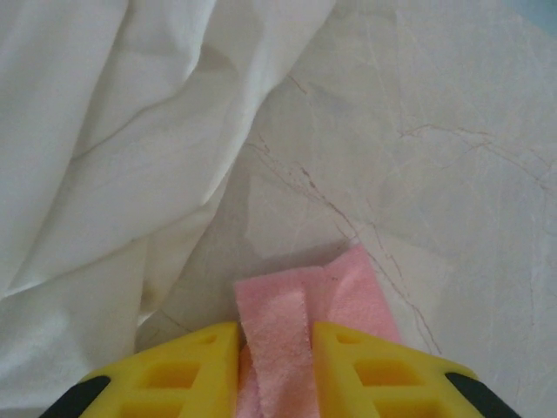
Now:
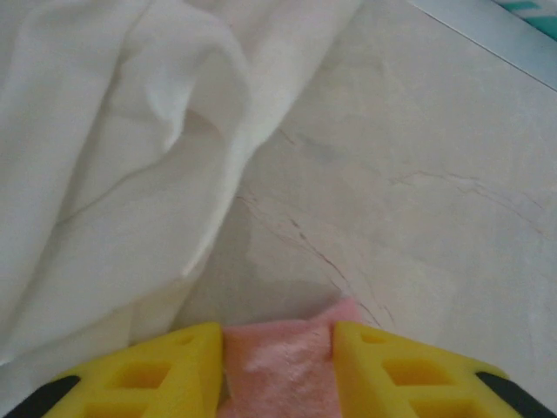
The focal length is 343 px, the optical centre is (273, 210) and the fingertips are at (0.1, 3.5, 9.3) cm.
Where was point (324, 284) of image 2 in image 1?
[332, 232]
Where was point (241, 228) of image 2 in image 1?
[252, 175]
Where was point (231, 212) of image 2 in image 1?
[242, 156]
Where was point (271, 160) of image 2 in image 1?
[283, 108]
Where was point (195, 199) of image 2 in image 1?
[209, 136]
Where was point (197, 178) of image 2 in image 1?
[211, 115]
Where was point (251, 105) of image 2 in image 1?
[266, 45]
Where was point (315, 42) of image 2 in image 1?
out of view
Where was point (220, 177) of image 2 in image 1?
[234, 114]
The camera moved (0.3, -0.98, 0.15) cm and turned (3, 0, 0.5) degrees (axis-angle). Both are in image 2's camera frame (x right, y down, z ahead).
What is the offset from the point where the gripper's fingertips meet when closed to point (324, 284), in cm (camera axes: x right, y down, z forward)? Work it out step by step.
Match in image 1: (332, 232)
Lens distortion: small
With the camera's turn undone = (332, 232) rotated by (-3, 0, -0.5) degrees = (333, 250)
Parallax in y = 250 - 284 = -34 px
Pixels from centre = 250 - 210 = 40 px
Depth = (focal length * move down - pixels from centre * move ahead) / parallax = (343 * (-0.98) - 40 * 0.15) / (-34) = (-336.14 - 6) / (-34) = -342.14 / (-34) = 10.1 cm
Right of the camera = (x - centre x) * depth / focal length = (324 - 273) * 10.1 / 343 = 1.5 cm
Down from the camera = (y - centre y) * depth / focal length = (284 - 210) * 10.1 / 343 = 2.2 cm
Offset = (right, down, depth) - fingertips = (1.5, 2.2, 10.1) - (0.1, 3.5, 9.3) = (1.4, -1.3, 0.8) cm
Between the fingers? maybe
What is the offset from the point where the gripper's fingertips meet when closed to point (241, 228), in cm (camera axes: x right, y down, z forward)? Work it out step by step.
Match in image 1: (252, 175)
Lens distortion: small
With the camera's turn undone = (252, 175) rotated by (-3, 0, -0.5) degrees = (252, 193)
Parallax in y = 193 - 228 = -35 px
Pixels from centre = 193 - 210 = -17 px
Depth = (focal length * move down - pixels from centre * move ahead) / parallax = (343 * (-0.98) - (-17) * 0.15) / (-35) = (-336.14 - (-2.55)) / (-35) = -333.59 / (-35) = 9.5 cm
Right of the camera = (x - centre x) * depth / focal length = (241 - 273) * 9.5 / 343 = -0.9 cm
Down from the camera = (y - centre y) * depth / focal length = (228 - 210) * 9.5 / 343 = 0.5 cm
Offset = (right, down, depth) - fingertips = (-0.9, 0.5, 9.5) - (0.1, 3.5, 9.3) = (-1.0, -3.0, 0.2) cm
Between the fingers? no
